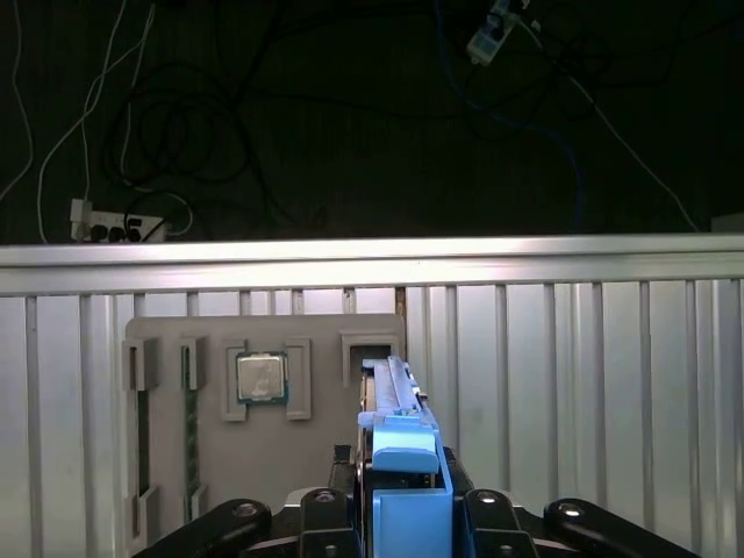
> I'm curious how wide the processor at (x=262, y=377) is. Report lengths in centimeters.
3.6
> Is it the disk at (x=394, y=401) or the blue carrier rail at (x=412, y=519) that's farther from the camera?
disk
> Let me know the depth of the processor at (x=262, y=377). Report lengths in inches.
13.1
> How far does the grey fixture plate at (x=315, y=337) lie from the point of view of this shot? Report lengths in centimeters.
34.3
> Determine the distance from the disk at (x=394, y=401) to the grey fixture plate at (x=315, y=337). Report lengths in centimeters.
18.6
